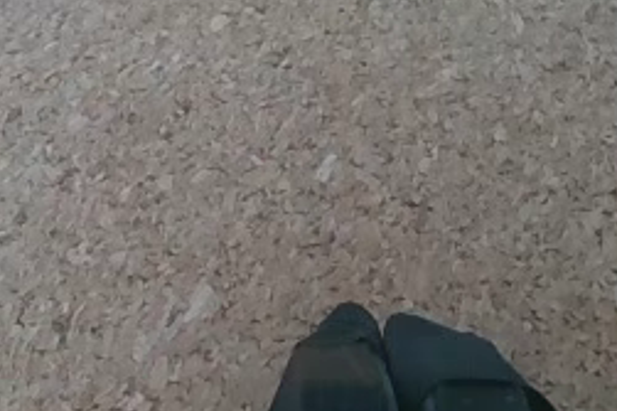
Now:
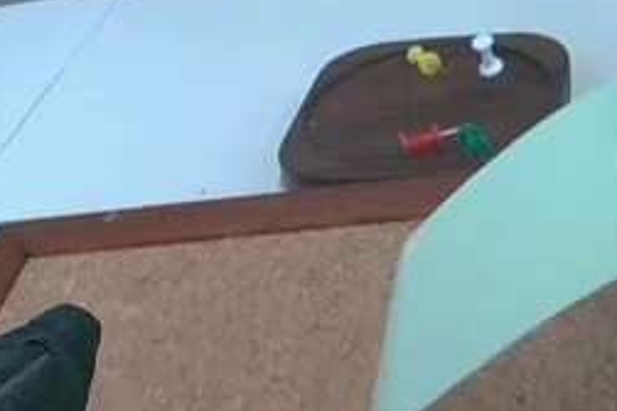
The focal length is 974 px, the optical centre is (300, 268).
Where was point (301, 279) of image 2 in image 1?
out of view
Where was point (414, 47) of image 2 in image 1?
out of view
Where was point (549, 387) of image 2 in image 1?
out of view
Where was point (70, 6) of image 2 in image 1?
out of view
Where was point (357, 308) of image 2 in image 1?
out of view
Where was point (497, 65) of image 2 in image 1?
out of view
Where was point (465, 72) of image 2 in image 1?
out of view
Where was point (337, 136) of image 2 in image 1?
out of view
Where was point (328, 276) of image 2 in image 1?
out of view
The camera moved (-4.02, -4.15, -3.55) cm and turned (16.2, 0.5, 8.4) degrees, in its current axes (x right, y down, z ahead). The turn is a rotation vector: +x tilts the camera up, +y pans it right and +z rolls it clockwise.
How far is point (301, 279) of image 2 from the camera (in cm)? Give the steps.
Same point in image 1: out of view, so can't triangulate
Depth ~ 25.7 cm
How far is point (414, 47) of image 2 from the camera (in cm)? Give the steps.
Same point in image 1: out of view, so can't triangulate
Depth ~ 35.0 cm
